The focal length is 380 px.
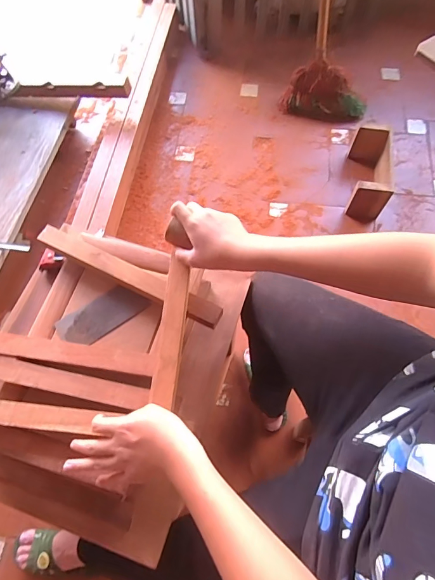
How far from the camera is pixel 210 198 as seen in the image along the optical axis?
1403mm

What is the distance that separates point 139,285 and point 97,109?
4.266 feet

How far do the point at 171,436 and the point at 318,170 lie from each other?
1.27m

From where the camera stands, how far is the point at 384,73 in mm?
1623

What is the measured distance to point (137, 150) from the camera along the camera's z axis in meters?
1.45

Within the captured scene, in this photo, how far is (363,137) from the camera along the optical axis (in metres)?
1.36

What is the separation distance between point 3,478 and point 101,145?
3.873 feet

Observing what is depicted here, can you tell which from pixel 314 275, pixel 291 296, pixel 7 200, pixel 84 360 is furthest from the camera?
pixel 7 200

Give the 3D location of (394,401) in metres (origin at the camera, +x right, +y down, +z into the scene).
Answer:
(0.194, 0.122, 0.414)

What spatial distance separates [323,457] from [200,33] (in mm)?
1854

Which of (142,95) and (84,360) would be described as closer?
(84,360)

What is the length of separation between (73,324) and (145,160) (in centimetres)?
102.8

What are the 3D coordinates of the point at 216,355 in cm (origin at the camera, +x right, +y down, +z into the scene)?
(-0.2, 11.5, 66.9)

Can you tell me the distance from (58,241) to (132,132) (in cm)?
92.8

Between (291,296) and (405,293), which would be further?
(291,296)

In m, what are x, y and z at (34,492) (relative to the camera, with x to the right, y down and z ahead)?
(-0.276, 0.304, 0.569)

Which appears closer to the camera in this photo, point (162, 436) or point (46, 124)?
point (162, 436)

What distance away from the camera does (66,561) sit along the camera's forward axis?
88.3cm

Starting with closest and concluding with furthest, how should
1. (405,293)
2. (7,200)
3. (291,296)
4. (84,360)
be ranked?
1. (405,293)
2. (84,360)
3. (291,296)
4. (7,200)

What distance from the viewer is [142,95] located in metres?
1.49

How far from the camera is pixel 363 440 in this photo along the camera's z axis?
0.39m

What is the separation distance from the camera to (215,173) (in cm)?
144.7

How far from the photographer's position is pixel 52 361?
56.4 cm
